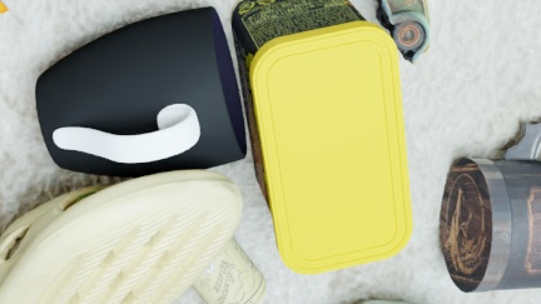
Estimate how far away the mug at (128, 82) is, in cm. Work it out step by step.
Endpoints: (37, 119), (238, 79)
True size ≈ 10.7 cm
Apparent size = √((238 - 37)² + (119 - 79)²) = 205 px
Focal length ≈ 1150 px
Distance = focal length × true size / apparent size = 1150 × 10.7 / 205 = 60.0 cm
